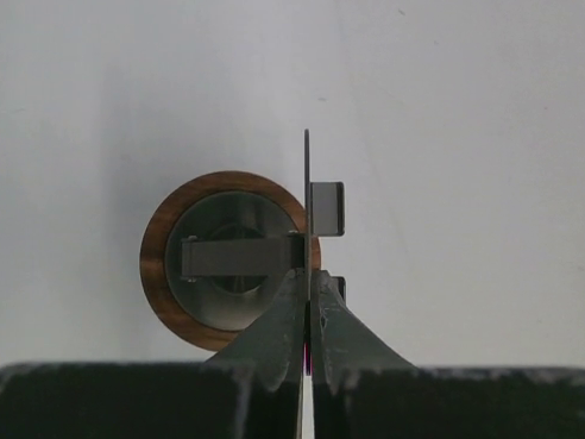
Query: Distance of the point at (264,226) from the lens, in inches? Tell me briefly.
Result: Its depth is about 8.9 inches.
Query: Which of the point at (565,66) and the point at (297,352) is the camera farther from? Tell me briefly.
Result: The point at (565,66) is the farther one.
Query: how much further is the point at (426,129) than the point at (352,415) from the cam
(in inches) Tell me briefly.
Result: 12.7 inches more distance.
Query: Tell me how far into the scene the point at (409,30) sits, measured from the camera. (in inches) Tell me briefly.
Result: 14.6 inches or so.
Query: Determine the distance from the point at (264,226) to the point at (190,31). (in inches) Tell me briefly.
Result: Around 8.0 inches, point to point.
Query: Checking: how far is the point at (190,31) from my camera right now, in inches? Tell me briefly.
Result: I'd say 13.9 inches.
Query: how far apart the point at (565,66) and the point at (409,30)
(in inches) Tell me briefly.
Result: roughly 5.4 inches
